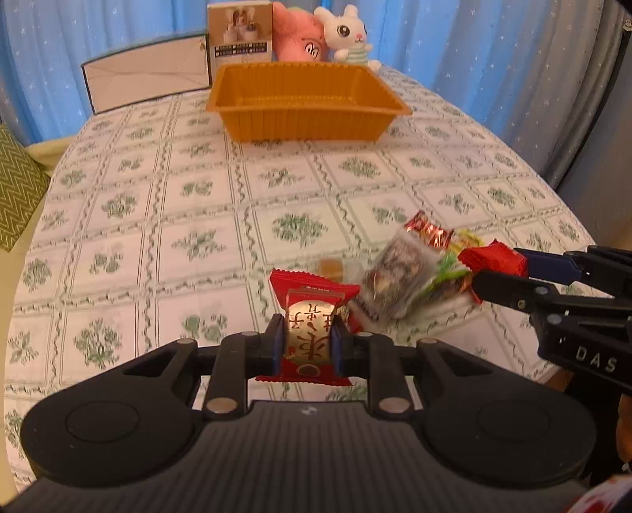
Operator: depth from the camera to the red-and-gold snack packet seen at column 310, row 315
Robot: around 0.138 meters
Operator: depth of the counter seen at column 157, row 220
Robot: around 0.286 meters
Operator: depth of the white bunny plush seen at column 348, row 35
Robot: around 0.513 meters
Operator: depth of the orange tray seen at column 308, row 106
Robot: around 0.330 meters
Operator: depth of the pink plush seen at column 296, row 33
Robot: around 0.518 meters
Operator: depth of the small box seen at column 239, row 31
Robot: around 0.469 meters
